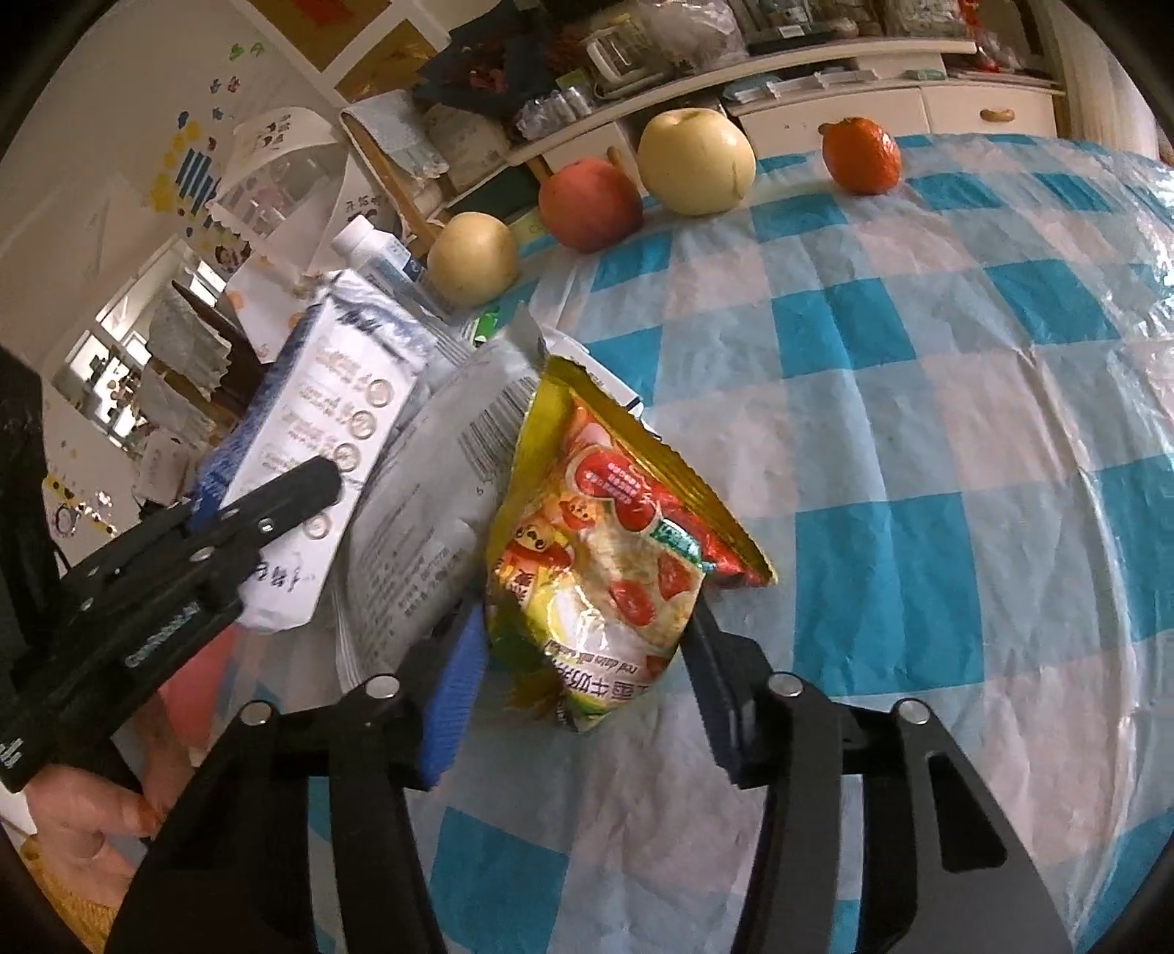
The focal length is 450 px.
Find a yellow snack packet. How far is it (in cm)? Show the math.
Location: (605, 534)
Edge pixels: (488, 617), (678, 456)
Apparent span = √((678 − 488)² + (617 − 456)²) = 249 px
Actual span ≈ 6.2 cm
Distance = focal length × actual span ÷ apparent span = 450 × 6.2 ÷ 249 = 11.2 cm
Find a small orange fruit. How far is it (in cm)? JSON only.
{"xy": [862, 157], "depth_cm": 17.4}
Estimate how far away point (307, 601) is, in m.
0.15
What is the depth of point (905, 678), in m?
0.09
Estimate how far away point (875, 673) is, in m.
0.09
